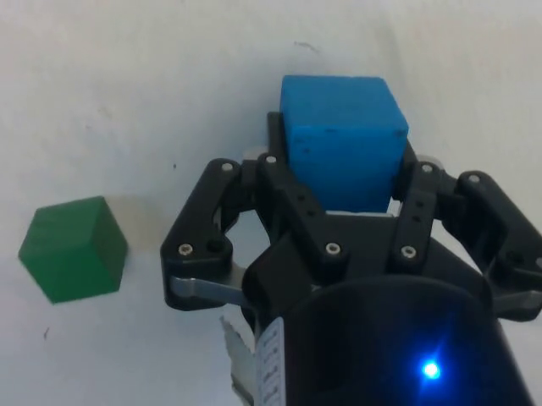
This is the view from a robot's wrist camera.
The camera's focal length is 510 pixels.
The depth of the green cube at [74, 249] is 331 mm.
In camera coordinates, pixel [115, 143] has a depth of 340 mm.
The estimated depth of pixel [71, 218] from the camera is 352 mm.
Pixel [402, 14] appears at a camera distance of 303 mm.
From the green cube at [74, 249] to pixel [510, 86] it is 302 mm.
In this image, the depth of pixel [510, 86] is roughly 340 mm.
Comparing how far pixel [141, 205] and pixel [345, 45] are from the camera, the farther is pixel [141, 205].
The range from the camera to pixel [34, 227] is 352 mm.
